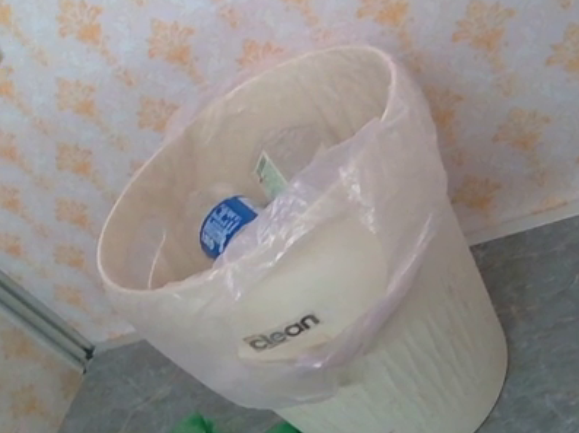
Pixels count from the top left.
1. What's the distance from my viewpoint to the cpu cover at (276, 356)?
I can't see the cpu cover here.
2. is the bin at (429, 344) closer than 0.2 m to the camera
no
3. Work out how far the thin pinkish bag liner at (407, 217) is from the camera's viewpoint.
About 0.316 m.
